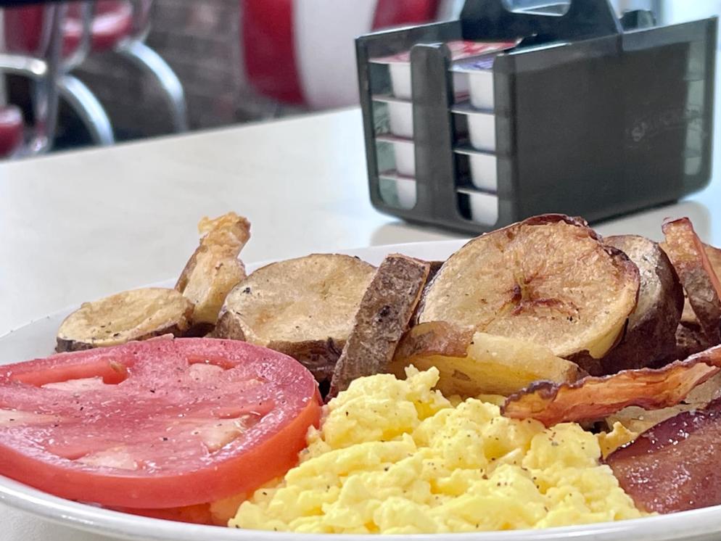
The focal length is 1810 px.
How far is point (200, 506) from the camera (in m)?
0.486
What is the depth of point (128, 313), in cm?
63.7
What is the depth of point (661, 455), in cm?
48.2
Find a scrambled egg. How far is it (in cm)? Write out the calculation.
Position in the image: (434, 468)
Edges: (243, 503), (608, 468)
Span in pixels = √((608 - 243)² + (503 - 468)²) = 367 px
Actual span ≈ 9.6 cm
Depth = focal length × actual span / span in pixels = 1810 × 9.6 / 367 = 47.3 cm
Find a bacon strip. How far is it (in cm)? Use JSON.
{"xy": [656, 382], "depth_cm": 49.6}
